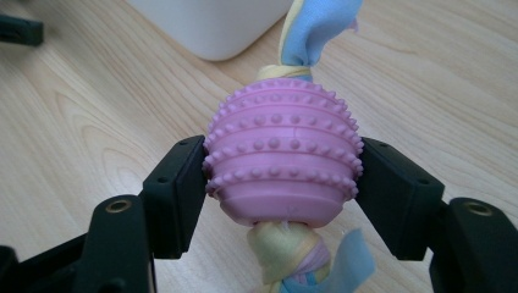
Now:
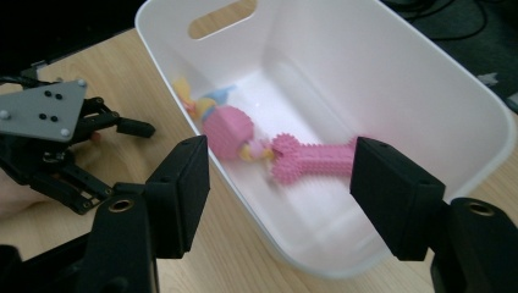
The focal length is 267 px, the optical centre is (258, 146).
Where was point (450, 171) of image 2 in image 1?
out of view
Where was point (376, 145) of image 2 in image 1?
on the gripper
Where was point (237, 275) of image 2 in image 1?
[160, 94]
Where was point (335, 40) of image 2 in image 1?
out of view
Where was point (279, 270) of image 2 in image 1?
[208, 77]
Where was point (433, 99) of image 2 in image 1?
out of view
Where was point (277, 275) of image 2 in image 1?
[207, 82]
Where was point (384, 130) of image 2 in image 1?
out of view
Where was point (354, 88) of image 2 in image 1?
out of view
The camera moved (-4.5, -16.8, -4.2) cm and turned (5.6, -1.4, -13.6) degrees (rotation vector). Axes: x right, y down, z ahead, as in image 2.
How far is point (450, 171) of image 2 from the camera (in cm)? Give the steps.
Same point in image 1: out of view, so can't triangulate
Estimated depth ~ 20.2 cm
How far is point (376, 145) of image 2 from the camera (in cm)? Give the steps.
Same point in image 1: it moves with the camera, so can't triangulate
Estimated depth ~ 9.3 cm
